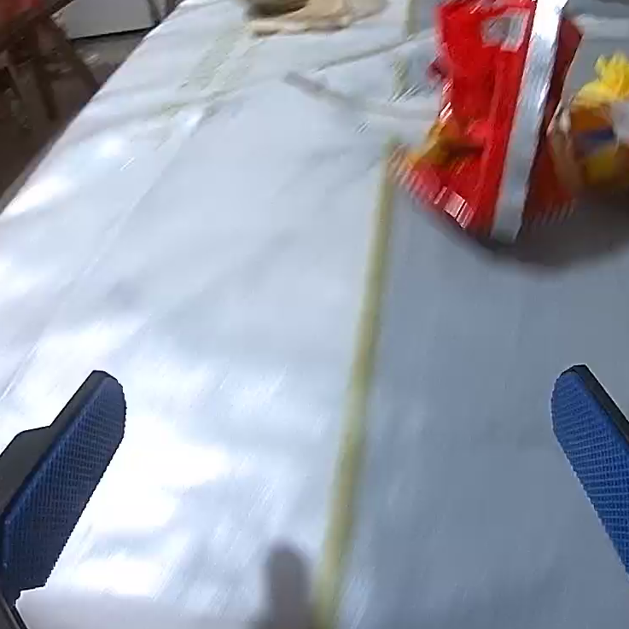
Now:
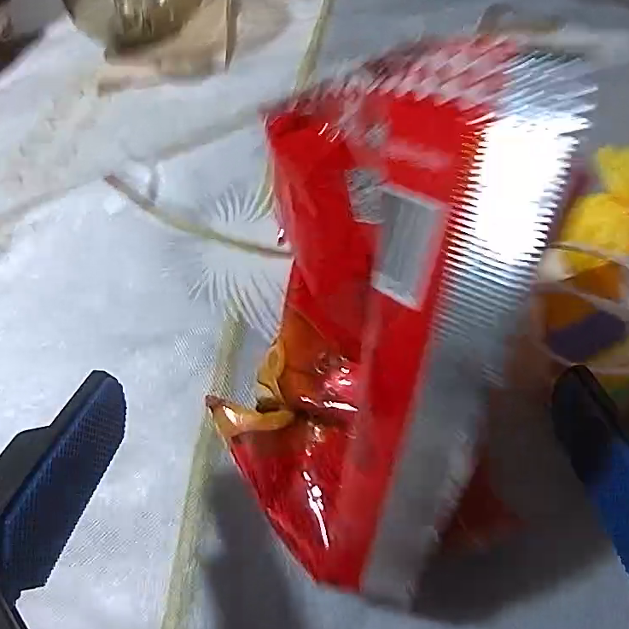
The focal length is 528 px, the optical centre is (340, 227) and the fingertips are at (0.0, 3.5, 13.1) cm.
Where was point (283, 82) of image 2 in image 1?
[396, 35]
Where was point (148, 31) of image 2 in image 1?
[285, 2]
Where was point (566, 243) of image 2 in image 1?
[579, 95]
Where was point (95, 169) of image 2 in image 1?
[271, 73]
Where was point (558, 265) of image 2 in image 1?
[576, 102]
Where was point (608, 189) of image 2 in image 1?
[601, 78]
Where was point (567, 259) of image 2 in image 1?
[581, 100]
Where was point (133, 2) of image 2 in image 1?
out of view
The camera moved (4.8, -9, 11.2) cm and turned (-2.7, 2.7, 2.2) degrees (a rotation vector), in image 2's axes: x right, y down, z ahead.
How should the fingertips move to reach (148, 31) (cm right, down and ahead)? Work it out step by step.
Same point in image 1: (285, 2)
Lens distortion: too large to triangulate
Depth by eye ≈ 29.8 cm
Right of the camera ≈ -12.0 cm
Down from the camera ≈ -12.3 cm
From the fingertips = (right, down, depth) − fingertips = (-12.0, -12.3, 29.8) − (0.0, 3.5, 13.1) = (-12.0, -15.8, 16.7) cm
Would closing now pinch that exact spot? no
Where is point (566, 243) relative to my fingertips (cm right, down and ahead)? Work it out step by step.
Same point in image 1: (579, 95)
Lens distortion: too large to triangulate
Depth by eye ≈ 13.8 cm
Right of the camera ≈ 6.3 cm
Down from the camera ≈ 0.4 cm
From the fingertips = (right, down, depth) − fingertips = (6.3, 0.4, 13.8) − (0.0, 3.5, 13.1) = (6.3, -3.1, 0.7) cm
Would closing now pinch that exact spot? no
